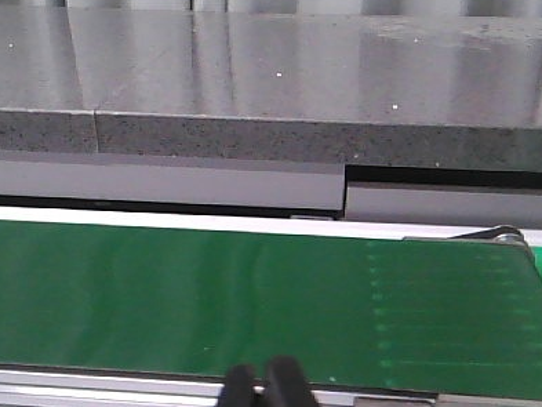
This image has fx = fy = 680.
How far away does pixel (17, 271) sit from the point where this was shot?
That's 386 mm.

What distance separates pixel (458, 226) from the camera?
It's roughly 618 mm from the lens.

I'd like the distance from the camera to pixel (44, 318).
Roughly 344 mm.

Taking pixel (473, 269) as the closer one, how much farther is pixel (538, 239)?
193 mm.

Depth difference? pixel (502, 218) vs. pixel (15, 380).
Pixel (502, 218) is 310 mm farther back.

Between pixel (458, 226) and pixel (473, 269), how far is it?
They're about 227 mm apart.

